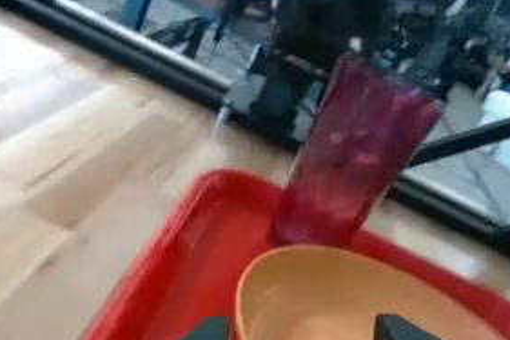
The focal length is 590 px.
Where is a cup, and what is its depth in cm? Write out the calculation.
Pixel: (380, 111)
Endpoints: (307, 142), (390, 184)
Span in the image = √((390 - 307)² + (184 - 142)²) = 93 px
Real span ≈ 7.1 cm
Depth = focal length · real span / span in the image = 590 · 7.1 / 93 = 45.0 cm
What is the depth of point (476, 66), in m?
1.626
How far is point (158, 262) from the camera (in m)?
0.373
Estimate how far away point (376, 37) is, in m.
0.508
